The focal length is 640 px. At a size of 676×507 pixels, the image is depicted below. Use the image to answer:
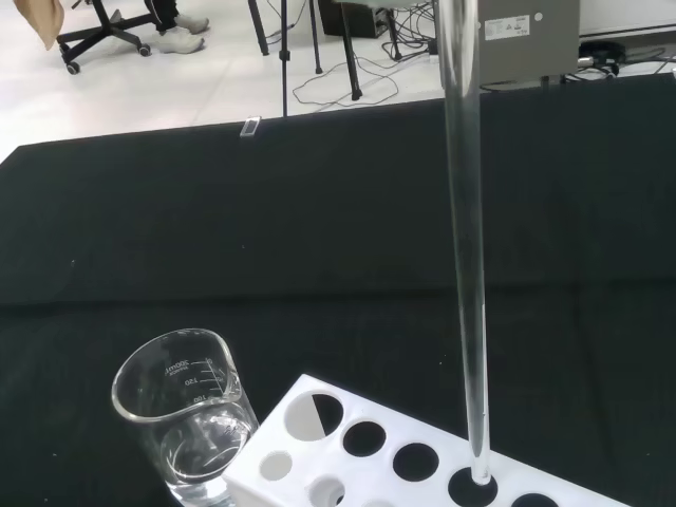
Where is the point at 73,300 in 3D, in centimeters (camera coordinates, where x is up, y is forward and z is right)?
(-4.3, 60.5, -24.9)

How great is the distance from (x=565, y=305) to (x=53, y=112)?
311.5 centimetres

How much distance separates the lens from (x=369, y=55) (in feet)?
9.589

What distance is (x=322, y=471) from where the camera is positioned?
0.310 meters

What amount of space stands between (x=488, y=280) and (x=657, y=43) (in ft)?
7.665

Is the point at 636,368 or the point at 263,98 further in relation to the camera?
the point at 263,98

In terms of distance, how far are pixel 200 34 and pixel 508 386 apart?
11.574ft

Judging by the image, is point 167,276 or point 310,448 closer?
point 310,448

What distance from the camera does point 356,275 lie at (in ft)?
1.833

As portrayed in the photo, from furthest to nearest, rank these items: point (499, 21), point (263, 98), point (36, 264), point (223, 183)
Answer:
1. point (263, 98)
2. point (499, 21)
3. point (223, 183)
4. point (36, 264)

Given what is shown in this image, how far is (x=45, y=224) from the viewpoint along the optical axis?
2.381 ft

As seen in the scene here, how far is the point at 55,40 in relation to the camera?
3.787 m

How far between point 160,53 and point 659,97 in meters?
3.198

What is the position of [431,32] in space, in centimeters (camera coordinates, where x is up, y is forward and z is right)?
(99.9, 291.2, 40.5)

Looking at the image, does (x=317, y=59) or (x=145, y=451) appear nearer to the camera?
(x=145, y=451)

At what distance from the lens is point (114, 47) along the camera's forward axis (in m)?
3.699

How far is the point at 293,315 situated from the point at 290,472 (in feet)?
0.748

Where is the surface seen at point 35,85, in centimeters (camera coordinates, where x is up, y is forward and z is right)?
(89.7, 344.2, -161.5)

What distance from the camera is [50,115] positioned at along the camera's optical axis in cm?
307.2

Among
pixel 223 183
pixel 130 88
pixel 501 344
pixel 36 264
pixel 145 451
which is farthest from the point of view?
pixel 130 88

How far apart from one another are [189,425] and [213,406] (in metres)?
0.023

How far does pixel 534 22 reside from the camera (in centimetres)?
212.7

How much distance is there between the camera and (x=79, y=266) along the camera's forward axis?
0.647 metres
